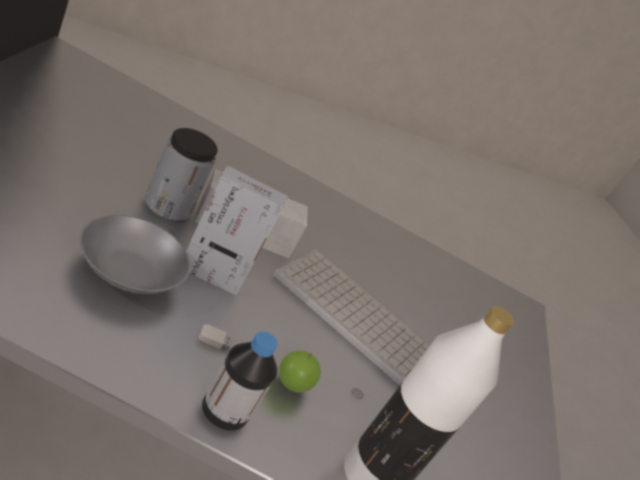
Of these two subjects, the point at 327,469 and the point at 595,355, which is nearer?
the point at 327,469

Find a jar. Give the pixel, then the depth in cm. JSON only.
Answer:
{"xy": [181, 174], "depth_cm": 118.7}

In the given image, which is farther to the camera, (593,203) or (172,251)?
(593,203)

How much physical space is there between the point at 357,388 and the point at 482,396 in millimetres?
291

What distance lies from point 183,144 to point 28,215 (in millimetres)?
253

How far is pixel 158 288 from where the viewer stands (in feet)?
3.55

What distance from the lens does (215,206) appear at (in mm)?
1093

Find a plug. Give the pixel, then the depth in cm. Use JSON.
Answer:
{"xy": [215, 337], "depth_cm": 105.9}

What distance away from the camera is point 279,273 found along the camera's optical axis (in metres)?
1.25

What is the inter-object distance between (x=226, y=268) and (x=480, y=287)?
625 millimetres

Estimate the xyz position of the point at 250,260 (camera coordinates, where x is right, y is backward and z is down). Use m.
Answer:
(-0.105, -1.132, 0.031)

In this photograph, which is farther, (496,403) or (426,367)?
(496,403)

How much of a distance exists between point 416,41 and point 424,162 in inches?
22.34

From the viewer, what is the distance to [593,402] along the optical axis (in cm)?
262.3

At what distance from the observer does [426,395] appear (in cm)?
88.0

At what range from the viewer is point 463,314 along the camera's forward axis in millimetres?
1435

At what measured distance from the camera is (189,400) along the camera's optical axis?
0.96 meters

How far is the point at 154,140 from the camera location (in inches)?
55.73

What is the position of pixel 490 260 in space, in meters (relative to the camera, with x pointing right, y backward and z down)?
(0.709, -3.117, 0.085)
